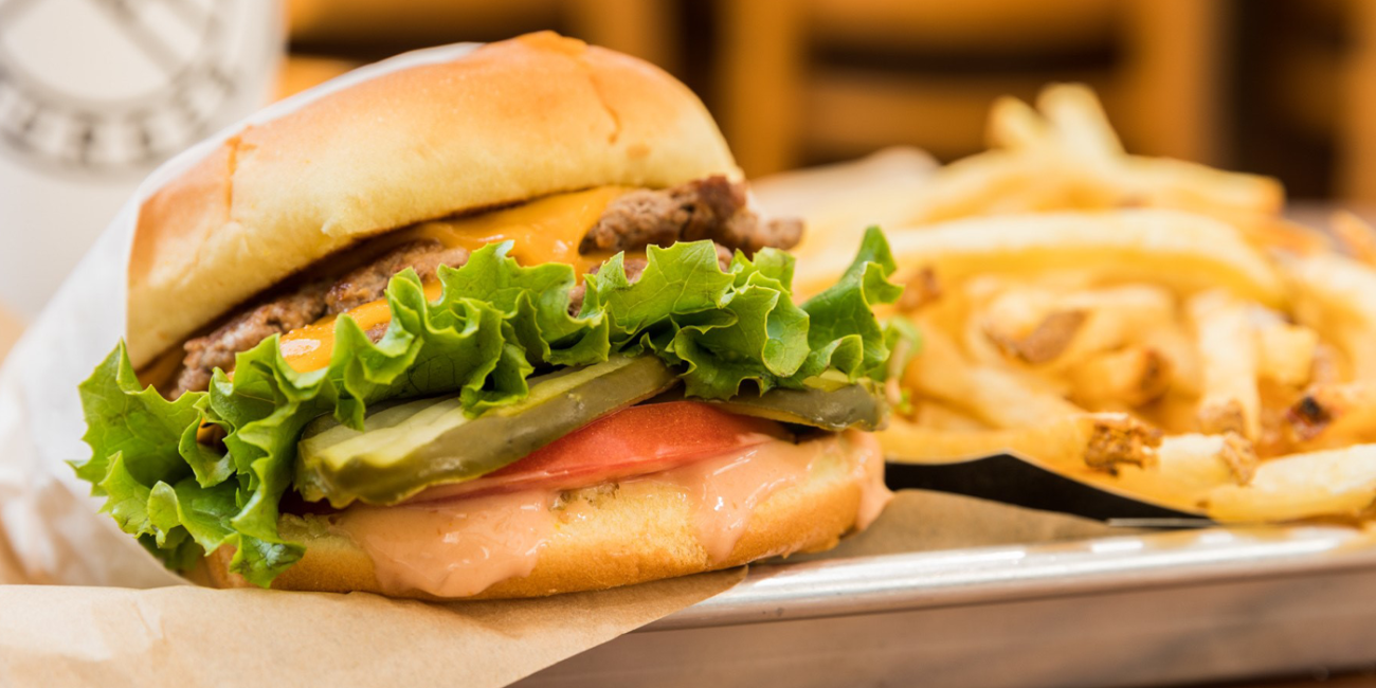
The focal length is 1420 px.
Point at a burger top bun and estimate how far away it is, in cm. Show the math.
Location: (404, 168)
Edges: (132, 255), (682, 86)
Span in pixels = √((682 - 132)² + (255 - 86)²) = 575 px
Real span ≈ 8.5 cm
Distance = focal length · real span / span in pixels = 1420 · 8.5 / 575 = 21.0 cm
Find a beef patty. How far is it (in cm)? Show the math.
Location: (611, 232)
Edges: (187, 342), (798, 220)
Span in pixels = √((798 - 187)² + (342 - 220)²) = 623 px
Real span ≈ 9.2 cm
Distance = focal length · real span / span in pixels = 1420 · 9.2 / 623 = 21.0 cm
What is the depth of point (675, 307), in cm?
20.0
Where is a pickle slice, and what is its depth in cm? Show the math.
Location: (458, 436)
Edges: (296, 481), (675, 376)
Span in pixels = √((675 - 296)² + (481 - 376)²) = 393 px
Real span ≈ 5.2 cm
Distance = focal length · real span / span in pixels = 1420 · 5.2 / 393 = 18.8 cm
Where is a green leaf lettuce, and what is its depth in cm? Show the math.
Location: (468, 366)
Edges: (76, 469), (888, 263)
Span in pixels = √((888 - 76)² + (469 - 263)²) = 838 px
Real span ≈ 11.5 cm
Distance = focal length · real span / span in pixels = 1420 · 11.5 / 838 = 19.5 cm
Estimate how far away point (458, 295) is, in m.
0.192
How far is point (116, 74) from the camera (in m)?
0.303
